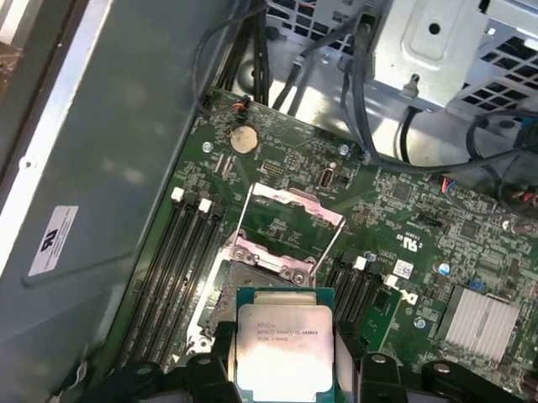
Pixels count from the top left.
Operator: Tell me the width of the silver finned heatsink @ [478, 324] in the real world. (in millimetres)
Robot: That'd be about 47 mm.
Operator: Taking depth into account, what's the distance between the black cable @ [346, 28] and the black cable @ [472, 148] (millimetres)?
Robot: I get 122 mm.
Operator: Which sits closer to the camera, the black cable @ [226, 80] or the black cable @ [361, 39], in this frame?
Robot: The black cable @ [361, 39] is closer to the camera.
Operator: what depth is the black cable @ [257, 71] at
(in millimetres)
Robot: Close to 257 mm.
